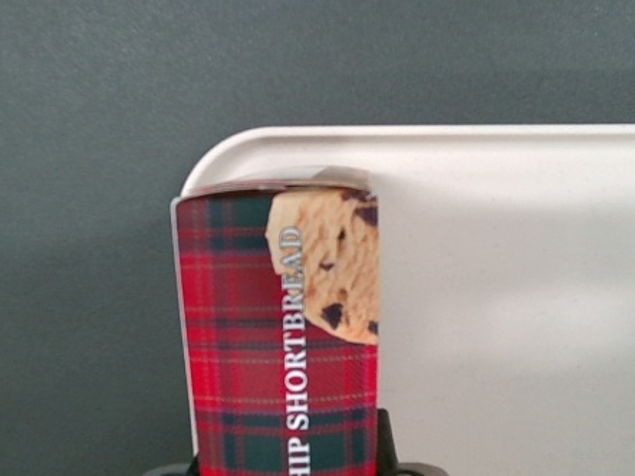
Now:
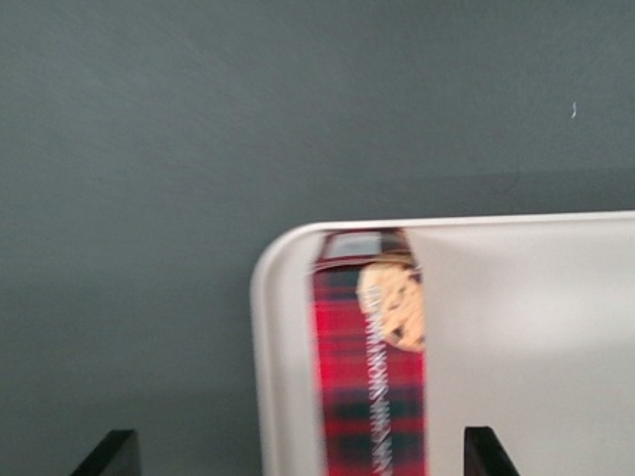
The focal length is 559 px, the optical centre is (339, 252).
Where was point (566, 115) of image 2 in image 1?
out of view
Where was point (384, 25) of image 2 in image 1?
out of view
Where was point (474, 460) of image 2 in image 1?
on the gripper
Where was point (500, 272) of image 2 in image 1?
[514, 205]
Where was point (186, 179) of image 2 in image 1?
[92, 67]
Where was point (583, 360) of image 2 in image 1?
[617, 324]
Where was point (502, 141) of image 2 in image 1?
[522, 25]
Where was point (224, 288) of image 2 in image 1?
[146, 219]
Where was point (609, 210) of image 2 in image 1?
out of view
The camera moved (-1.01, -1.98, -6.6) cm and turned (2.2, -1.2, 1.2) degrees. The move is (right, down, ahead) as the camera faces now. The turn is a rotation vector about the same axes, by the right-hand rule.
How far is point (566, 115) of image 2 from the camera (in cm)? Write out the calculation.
Same point in image 1: out of view, so can't triangulate
Depth by eye ≈ 25.1 cm
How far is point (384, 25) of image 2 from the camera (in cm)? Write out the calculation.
Same point in image 1: out of view, so can't triangulate
Depth by eye ≈ 24.6 cm
